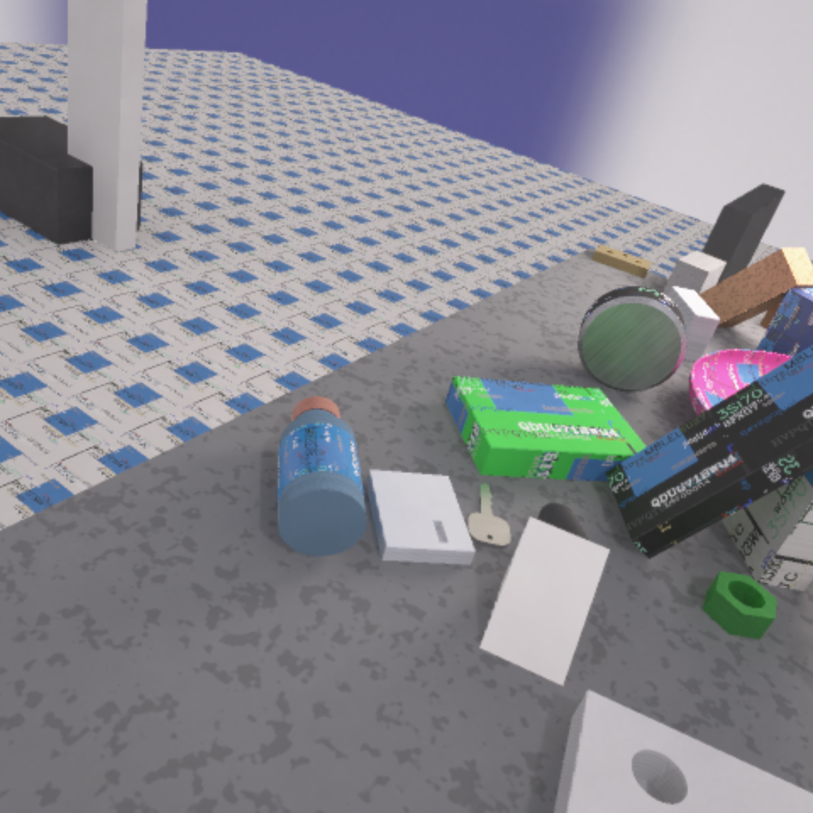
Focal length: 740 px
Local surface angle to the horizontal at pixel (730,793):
0 deg
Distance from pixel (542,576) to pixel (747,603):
6 inches
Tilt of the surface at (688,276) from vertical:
0 deg
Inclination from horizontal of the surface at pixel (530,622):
40 deg
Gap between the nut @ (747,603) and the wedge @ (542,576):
3 inches
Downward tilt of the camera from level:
31 deg
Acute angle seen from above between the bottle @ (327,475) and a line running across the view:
82 deg
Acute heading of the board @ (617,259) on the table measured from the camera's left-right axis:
24 deg
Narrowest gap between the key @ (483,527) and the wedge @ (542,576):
1 inch
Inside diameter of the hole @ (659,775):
1 inch
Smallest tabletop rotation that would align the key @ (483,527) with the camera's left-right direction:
87 deg
